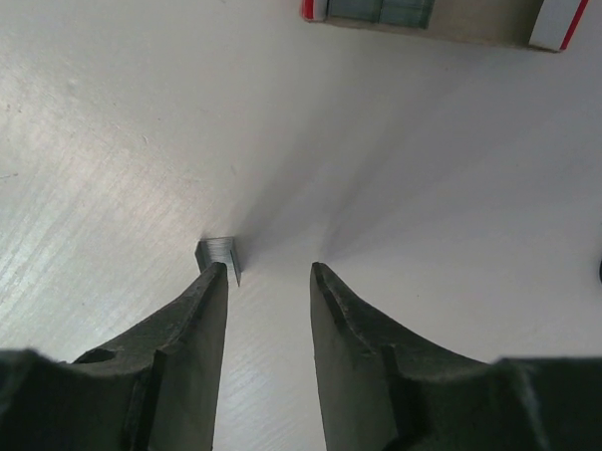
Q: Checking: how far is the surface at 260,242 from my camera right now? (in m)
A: Around 0.151 m.
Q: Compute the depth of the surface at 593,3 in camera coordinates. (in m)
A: That's 0.115 m.
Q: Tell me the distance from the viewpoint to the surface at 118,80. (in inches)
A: Somewhere near 4.7 in.
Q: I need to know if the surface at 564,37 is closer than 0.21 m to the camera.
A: yes
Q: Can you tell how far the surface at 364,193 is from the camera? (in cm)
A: About 14.2 cm.
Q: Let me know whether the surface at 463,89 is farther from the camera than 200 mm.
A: no
